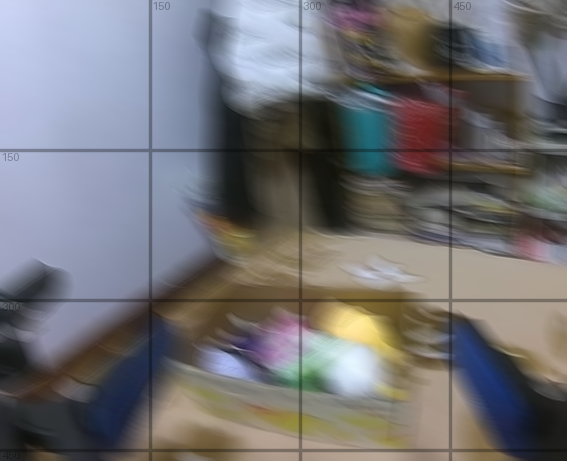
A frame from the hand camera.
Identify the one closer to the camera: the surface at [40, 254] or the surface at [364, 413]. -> the surface at [364, 413]
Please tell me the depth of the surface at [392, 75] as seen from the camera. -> about 106 cm
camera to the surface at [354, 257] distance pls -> about 65 cm
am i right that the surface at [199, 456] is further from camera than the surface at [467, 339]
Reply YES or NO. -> YES
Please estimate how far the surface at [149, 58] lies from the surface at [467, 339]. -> about 146 cm
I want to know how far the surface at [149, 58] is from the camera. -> about 118 cm
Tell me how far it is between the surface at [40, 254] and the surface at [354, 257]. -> about 106 cm
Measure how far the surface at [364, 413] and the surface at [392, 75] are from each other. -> about 112 cm
